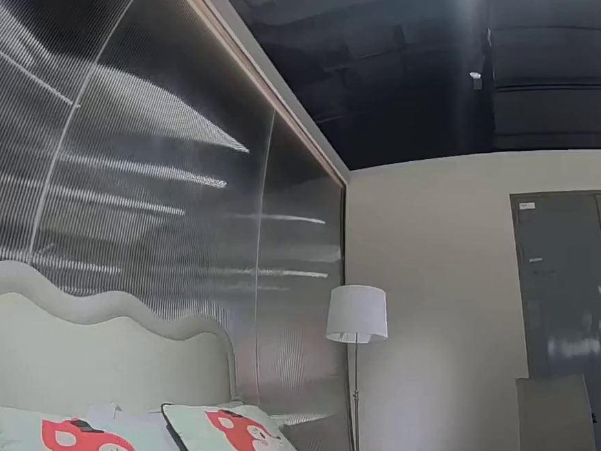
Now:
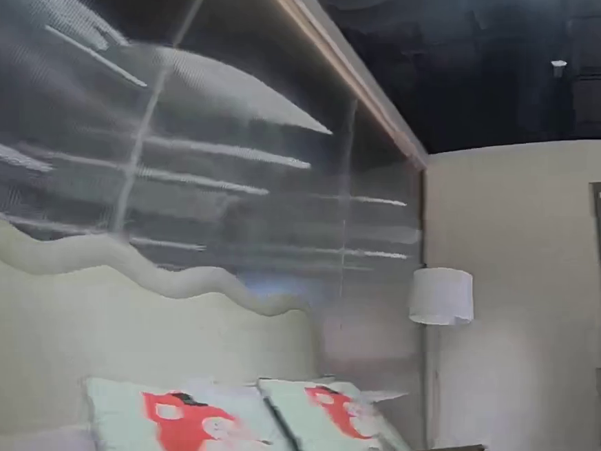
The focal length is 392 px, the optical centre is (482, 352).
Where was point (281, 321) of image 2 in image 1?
[191, 345]
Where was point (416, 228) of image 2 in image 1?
[337, 246]
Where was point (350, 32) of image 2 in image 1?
[271, 48]
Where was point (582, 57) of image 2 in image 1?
[501, 68]
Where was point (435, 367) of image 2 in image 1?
[356, 386]
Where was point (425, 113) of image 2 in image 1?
[346, 129]
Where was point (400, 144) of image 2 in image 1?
[321, 161]
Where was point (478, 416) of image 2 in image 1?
[400, 434]
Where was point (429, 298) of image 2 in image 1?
[345, 316]
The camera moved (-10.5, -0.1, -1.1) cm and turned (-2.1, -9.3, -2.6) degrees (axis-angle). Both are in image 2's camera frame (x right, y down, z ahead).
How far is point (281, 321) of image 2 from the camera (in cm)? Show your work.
Same point in image 1: (191, 345)
Lens distortion: too large to triangulate
Estimated depth ≈ 130.9 cm
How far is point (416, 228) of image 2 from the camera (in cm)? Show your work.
Same point in image 1: (337, 246)
Lens distortion: too large to triangulate
Estimated depth ≈ 302.6 cm
